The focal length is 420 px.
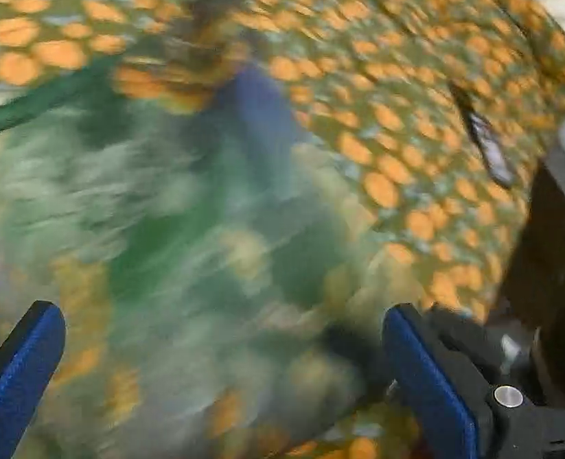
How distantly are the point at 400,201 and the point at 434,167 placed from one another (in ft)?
0.41

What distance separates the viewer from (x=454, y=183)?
590 millimetres

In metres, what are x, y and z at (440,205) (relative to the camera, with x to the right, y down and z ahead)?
(0.214, -0.029, 0.544)

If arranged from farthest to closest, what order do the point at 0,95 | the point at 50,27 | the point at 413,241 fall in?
the point at 413,241
the point at 50,27
the point at 0,95

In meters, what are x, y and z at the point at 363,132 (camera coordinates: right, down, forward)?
(0.108, -0.125, 0.538)

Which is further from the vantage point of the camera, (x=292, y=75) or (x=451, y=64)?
(x=451, y=64)

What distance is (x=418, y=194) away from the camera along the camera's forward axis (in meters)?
0.53

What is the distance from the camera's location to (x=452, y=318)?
26.1cm

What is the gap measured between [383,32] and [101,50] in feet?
1.80

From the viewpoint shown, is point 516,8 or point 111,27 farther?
point 516,8

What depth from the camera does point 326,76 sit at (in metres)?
0.56

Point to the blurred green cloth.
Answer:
[115,231]

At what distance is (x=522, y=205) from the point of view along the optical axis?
2.278 ft

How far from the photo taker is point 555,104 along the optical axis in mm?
881

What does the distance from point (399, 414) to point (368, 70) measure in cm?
51.2

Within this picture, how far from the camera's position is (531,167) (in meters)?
0.80

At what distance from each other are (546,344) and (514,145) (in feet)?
2.47

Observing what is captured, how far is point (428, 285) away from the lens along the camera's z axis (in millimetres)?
448
